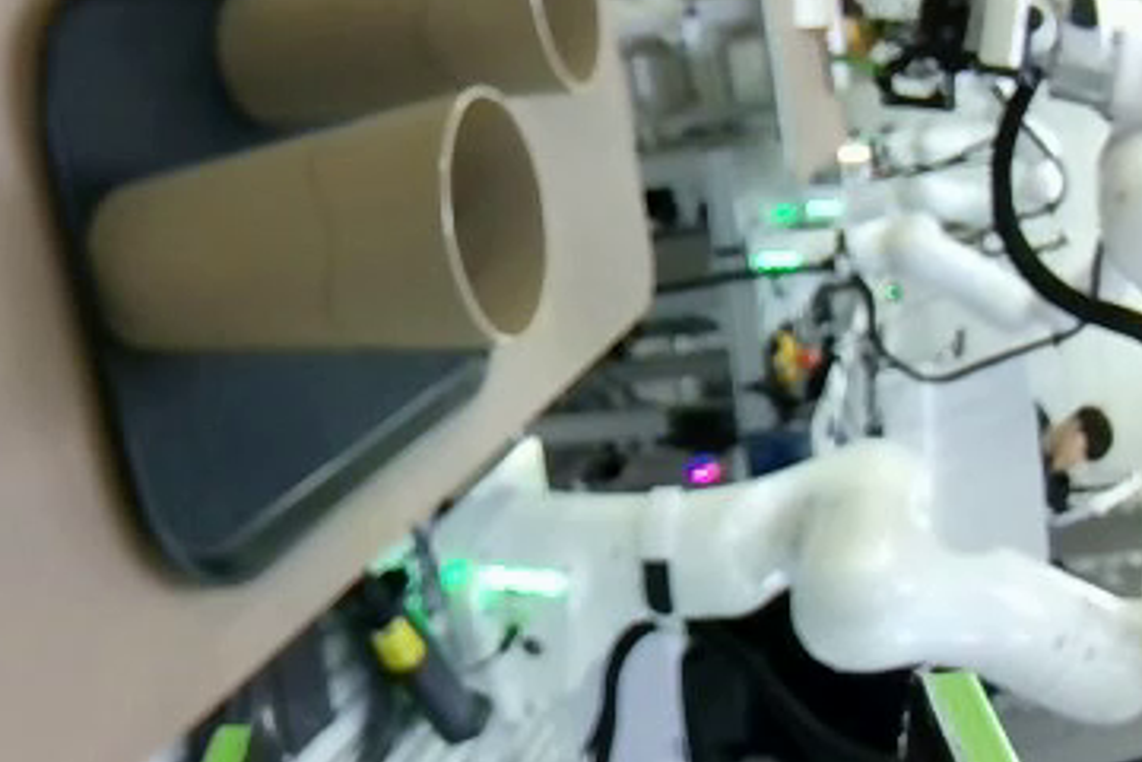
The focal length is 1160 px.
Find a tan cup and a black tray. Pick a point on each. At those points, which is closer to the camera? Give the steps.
Tan cup: pixel (388, 230), depth ~ 35.2 cm
Black tray: pixel (239, 446), depth ~ 49.5 cm
Depths: 35.2 < 49.5
Answer: tan cup
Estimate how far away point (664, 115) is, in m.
2.783
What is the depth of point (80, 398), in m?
0.412
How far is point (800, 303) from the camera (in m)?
2.320
